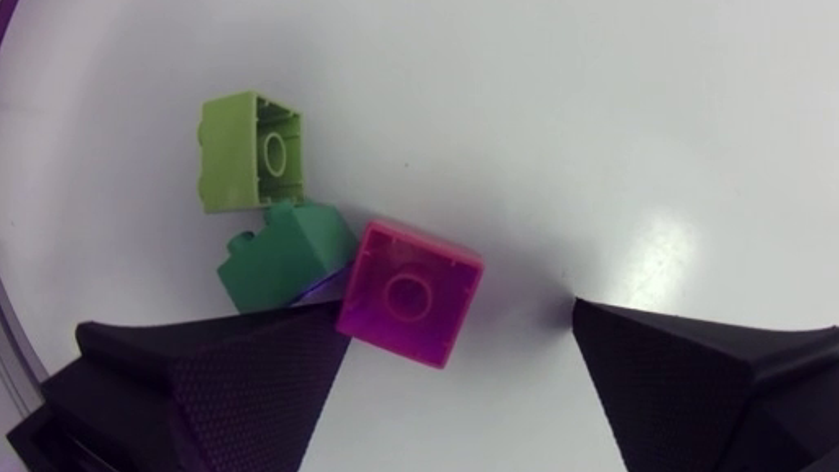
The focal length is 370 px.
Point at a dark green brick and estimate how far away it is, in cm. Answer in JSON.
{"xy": [279, 257], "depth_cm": 8.3}
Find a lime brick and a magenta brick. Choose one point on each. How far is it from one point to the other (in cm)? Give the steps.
Lime brick: at (255, 151), depth ≈ 8.3 cm
Magenta brick: at (410, 291), depth ≈ 9.7 cm
Gap in the image plane ≈ 5.4 cm
Depth gap = 9.7 - 8.3 = 1.4 cm
Distance = √(gap in the image plane² + depth gap²) = √(5.4² + 1.4²) = 5.6 cm
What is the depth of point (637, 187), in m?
0.11
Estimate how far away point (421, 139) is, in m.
0.11
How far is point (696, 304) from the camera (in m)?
0.12
